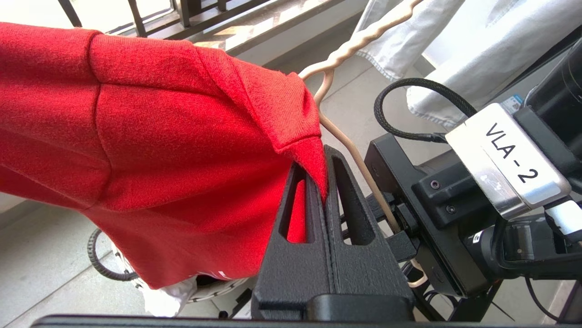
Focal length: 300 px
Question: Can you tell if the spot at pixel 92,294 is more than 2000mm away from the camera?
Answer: no

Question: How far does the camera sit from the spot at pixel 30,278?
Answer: The depth is 830mm.

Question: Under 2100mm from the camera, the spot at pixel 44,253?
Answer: yes

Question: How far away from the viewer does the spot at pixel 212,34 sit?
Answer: It's 932mm away.

